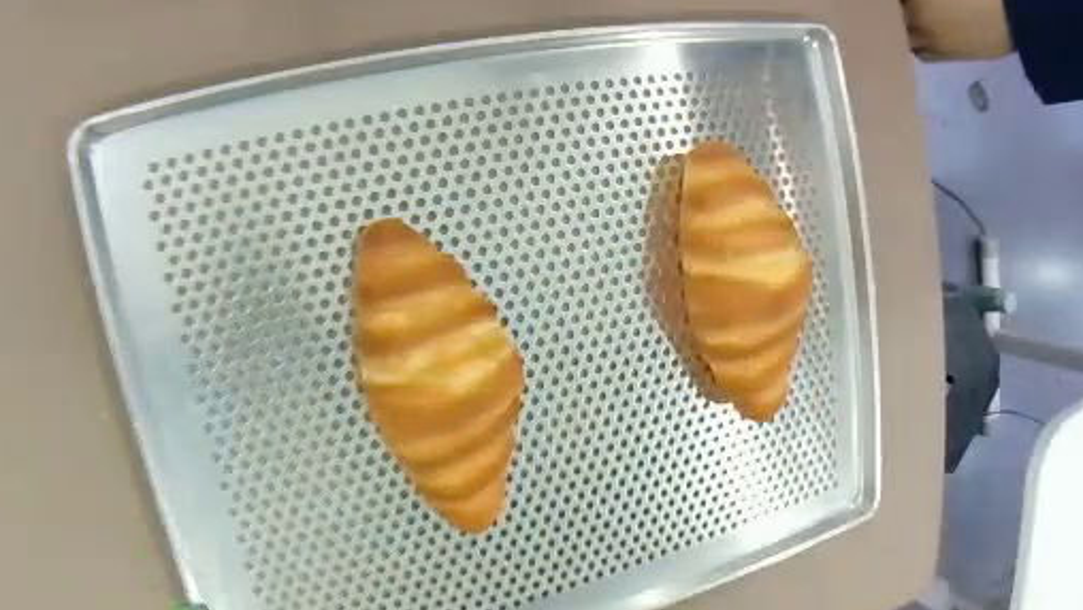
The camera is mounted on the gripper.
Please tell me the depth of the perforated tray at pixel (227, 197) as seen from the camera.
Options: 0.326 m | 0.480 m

0.326 m

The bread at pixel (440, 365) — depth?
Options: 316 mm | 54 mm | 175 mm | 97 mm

316 mm

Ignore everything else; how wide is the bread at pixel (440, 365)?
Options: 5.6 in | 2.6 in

2.6 in

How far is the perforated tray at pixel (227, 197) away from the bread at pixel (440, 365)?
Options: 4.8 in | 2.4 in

4.8 in

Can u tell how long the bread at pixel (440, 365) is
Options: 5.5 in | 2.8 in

5.5 in

